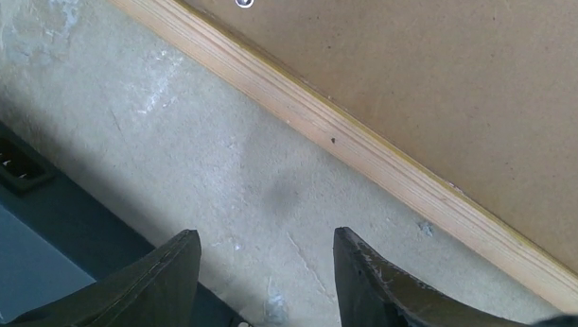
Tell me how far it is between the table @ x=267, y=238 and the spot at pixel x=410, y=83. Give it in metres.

distance from the table @ x=267, y=238 to the spot at pixel x=410, y=83 is roughly 0.097 metres

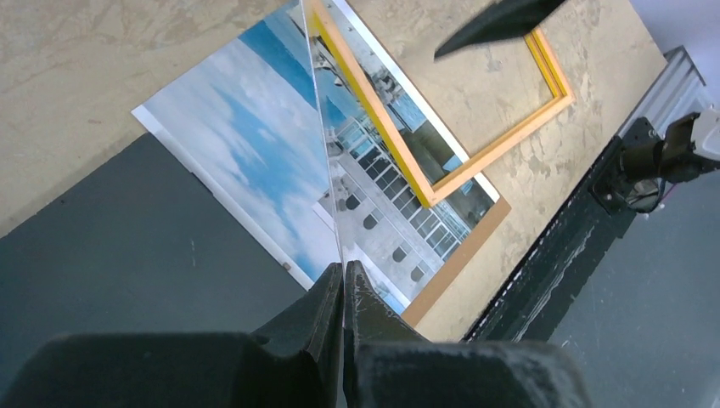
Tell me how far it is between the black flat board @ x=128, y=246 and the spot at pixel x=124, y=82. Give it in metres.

distance from the black flat board @ x=128, y=246 to the spot at pixel x=124, y=82 is roughly 0.183 metres

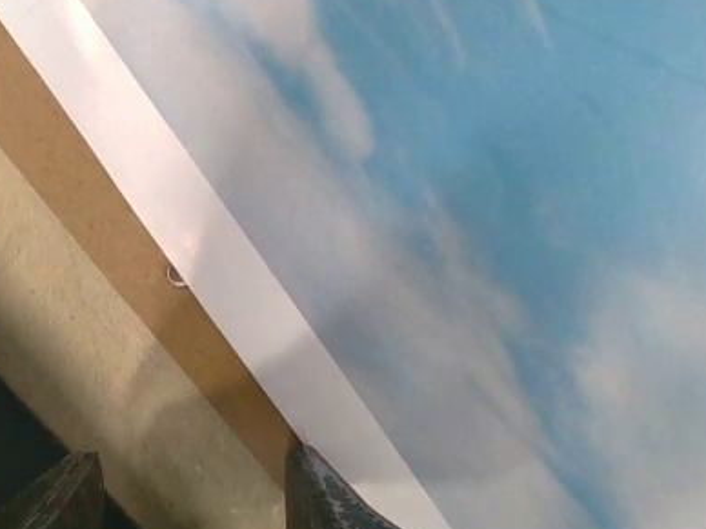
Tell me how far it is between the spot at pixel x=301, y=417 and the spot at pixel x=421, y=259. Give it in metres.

distance from the spot at pixel x=301, y=417 to the spot at pixel x=421, y=259 is roughly 0.038 metres

